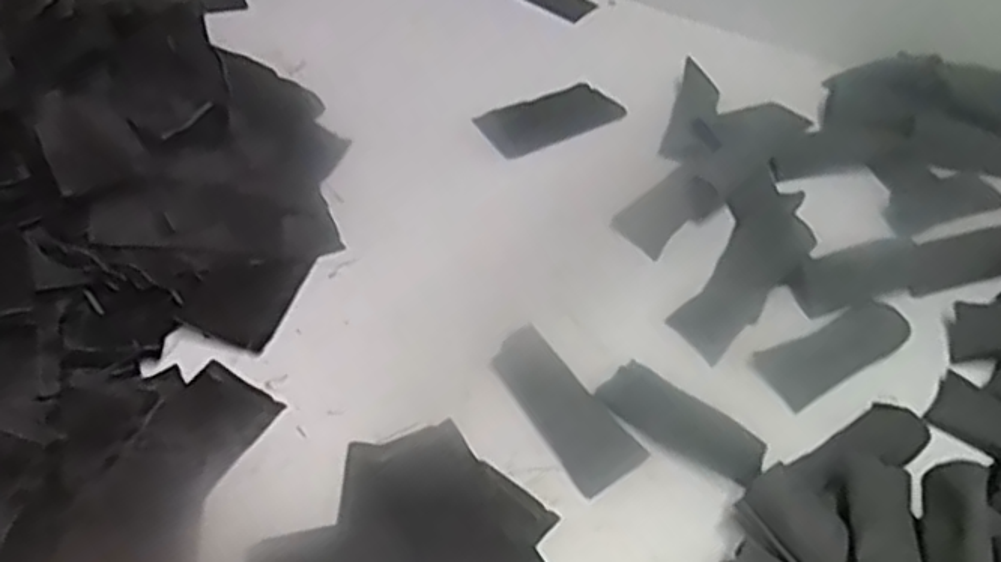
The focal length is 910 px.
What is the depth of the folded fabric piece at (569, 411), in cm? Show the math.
Endpoints: (502, 343), (624, 475)
Actual size ≈ 10.5 cm
Apparent size = √((624 - 502)² + (475 - 343)²) = 180 px
Depth = focal length · actual size / apparent size = 910 · 10.5 / 180 = 53.1 cm
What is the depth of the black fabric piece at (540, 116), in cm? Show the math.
Endpoints: (489, 141), (609, 97)
Actual size ≈ 10.3 cm
Apparent size = √((609 - 489)² + (141 - 97)²) = 128 px
Depth = focal length · actual size / apparent size = 910 · 10.3 / 128 = 73.2 cm
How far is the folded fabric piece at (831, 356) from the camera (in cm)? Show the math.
Endpoints: (770, 386), (895, 308)
Actual size ≈ 9.4 cm
Apparent size = √((895 - 770)² + (386 - 308)²) = 147 px
Depth = focal length · actual size / apparent size = 910 · 9.4 / 147 = 58.2 cm
